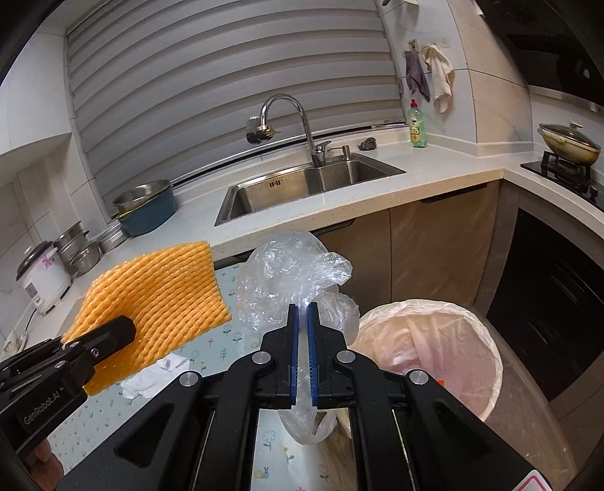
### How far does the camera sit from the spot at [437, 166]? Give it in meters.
0.630 m

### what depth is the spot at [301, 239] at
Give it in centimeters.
13.8 cm

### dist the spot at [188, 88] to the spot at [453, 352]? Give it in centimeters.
126.0 cm

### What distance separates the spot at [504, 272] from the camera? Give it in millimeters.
690 mm

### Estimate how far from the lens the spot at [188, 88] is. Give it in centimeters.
74.8 cm

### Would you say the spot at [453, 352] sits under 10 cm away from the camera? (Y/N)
N

